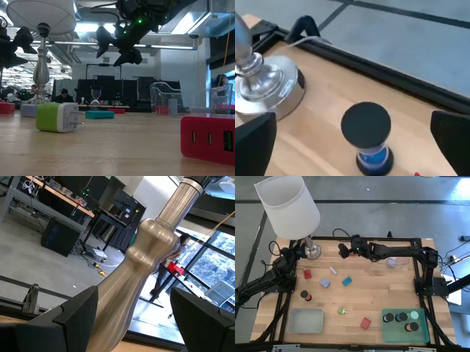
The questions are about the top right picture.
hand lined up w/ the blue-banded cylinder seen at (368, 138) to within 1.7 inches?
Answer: nope
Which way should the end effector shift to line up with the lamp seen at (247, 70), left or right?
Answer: Left, as far as I can tell.
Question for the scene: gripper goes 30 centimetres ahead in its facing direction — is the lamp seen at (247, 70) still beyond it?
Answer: nope
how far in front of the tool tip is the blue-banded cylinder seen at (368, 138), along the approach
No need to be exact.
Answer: Roughly 7 centimetres ahead of the tips.
